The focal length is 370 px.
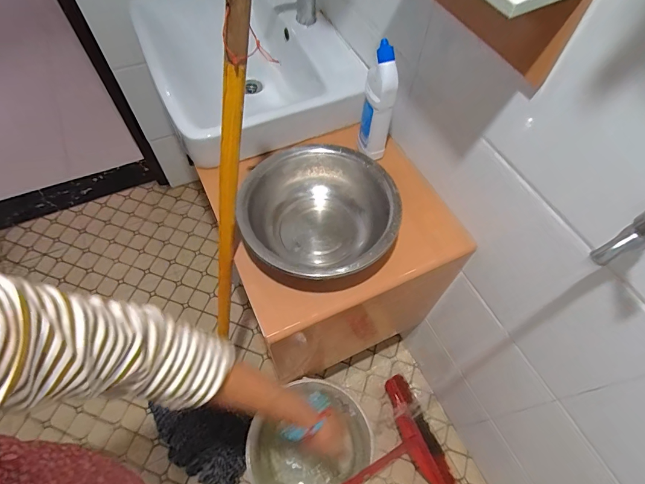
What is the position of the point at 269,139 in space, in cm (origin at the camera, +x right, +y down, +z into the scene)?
(-11.8, -22.8, 83.2)

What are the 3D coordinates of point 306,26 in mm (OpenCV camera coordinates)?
(-41, -566, 982)

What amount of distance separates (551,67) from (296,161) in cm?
44.3

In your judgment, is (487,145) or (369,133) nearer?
(487,145)

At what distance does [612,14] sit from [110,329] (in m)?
0.575

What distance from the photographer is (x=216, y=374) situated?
385mm

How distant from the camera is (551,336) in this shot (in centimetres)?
63.8

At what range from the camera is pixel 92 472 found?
20.42 inches

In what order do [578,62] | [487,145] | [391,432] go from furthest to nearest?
[391,432], [487,145], [578,62]

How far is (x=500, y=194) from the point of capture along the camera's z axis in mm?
650

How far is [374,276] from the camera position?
70.0 cm

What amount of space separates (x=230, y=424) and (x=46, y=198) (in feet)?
4.311

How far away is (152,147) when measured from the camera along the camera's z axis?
147.8 centimetres

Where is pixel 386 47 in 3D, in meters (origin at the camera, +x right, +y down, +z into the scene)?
(0.114, -0.349, 0.668)

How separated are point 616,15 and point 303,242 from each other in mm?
542

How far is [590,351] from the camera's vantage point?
577 millimetres

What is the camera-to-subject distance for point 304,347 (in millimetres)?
953

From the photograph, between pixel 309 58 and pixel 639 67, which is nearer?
pixel 639 67

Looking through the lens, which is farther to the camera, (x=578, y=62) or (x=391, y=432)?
(x=391, y=432)

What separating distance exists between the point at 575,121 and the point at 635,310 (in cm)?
25.6

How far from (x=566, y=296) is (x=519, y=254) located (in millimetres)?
112

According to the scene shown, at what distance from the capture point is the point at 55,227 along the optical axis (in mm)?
1544

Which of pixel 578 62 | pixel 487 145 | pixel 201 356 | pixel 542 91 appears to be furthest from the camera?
pixel 487 145
